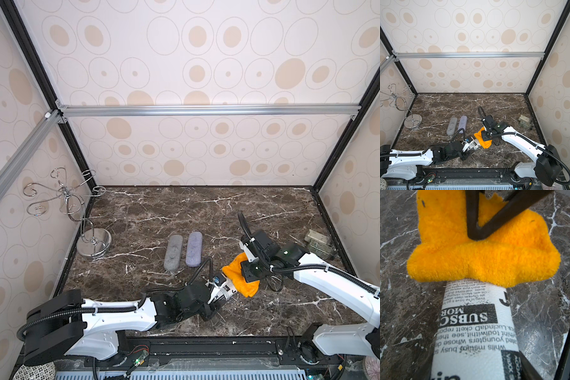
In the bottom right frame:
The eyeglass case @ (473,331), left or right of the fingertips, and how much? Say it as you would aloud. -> left by two millimetres
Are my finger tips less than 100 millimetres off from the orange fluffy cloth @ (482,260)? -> yep
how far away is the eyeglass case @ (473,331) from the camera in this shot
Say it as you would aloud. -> seventy-eight millimetres
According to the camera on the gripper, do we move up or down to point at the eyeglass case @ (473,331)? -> up
